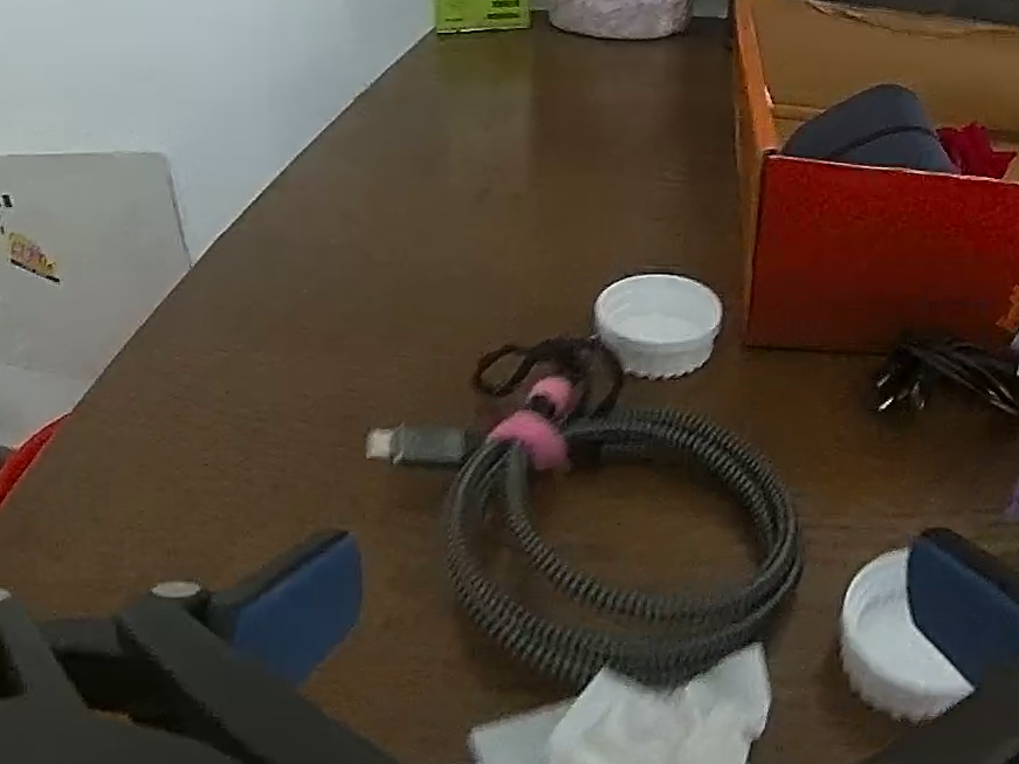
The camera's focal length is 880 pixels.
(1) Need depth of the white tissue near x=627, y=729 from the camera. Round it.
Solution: 17 centimeters
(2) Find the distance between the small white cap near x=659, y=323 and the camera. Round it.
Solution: 28 centimeters
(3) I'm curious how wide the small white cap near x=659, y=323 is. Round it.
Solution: 4 centimeters
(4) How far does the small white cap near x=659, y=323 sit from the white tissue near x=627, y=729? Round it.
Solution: 14 centimeters
